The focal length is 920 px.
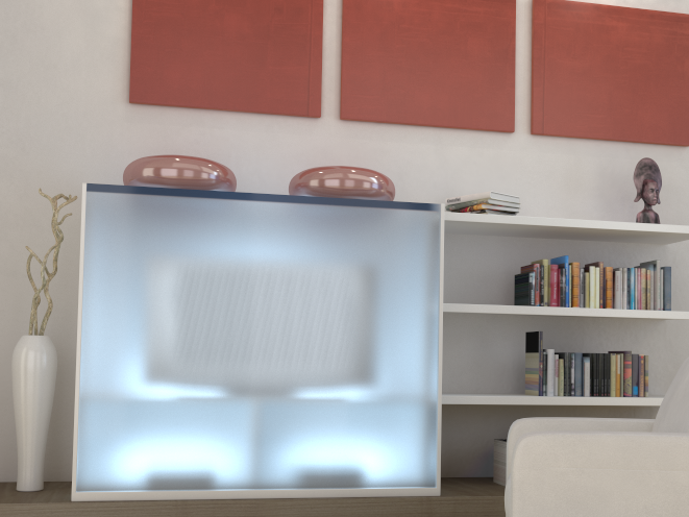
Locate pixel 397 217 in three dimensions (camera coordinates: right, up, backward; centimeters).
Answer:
(25, 19, -441)

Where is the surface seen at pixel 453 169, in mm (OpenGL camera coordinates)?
(615, 498, -5210)

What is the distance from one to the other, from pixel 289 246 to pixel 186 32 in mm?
1428

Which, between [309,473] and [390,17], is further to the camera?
[390,17]

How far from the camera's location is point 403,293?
14.4 ft

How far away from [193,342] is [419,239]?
117 cm

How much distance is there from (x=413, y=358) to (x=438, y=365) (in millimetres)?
128

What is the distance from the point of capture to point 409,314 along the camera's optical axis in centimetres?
437

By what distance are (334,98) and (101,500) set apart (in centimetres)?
244

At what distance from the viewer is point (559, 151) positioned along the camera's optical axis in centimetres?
535

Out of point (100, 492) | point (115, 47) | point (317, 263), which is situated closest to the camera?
point (100, 492)

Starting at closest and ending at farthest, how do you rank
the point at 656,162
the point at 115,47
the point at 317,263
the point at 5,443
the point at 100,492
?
the point at 100,492
the point at 317,263
the point at 5,443
the point at 115,47
the point at 656,162

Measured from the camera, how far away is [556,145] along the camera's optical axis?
17.5ft

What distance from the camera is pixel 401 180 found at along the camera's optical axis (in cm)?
514

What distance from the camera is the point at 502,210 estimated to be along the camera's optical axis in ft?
15.9

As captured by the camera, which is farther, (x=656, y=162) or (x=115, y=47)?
(x=656, y=162)

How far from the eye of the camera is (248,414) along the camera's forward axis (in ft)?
13.7

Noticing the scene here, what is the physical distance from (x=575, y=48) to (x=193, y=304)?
2.75 metres

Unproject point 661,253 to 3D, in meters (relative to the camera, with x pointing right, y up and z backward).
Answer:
(1.87, 0.03, -5.41)

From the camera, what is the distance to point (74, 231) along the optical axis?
15.7ft

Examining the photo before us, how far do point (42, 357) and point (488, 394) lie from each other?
2.25m

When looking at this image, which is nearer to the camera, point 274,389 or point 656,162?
point 274,389

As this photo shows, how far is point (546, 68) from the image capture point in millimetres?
5342
